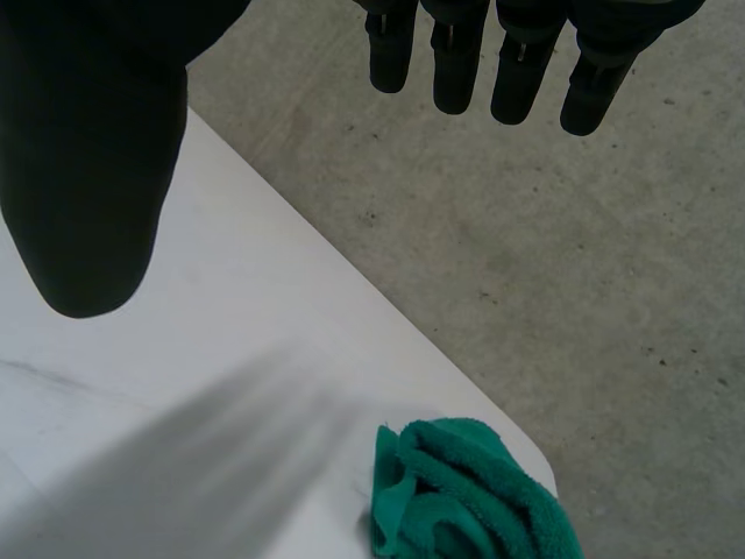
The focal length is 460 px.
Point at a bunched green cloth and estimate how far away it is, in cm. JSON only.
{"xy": [467, 496], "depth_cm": 29.1}
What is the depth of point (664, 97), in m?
0.569
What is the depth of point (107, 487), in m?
0.210
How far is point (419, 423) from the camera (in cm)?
32.0
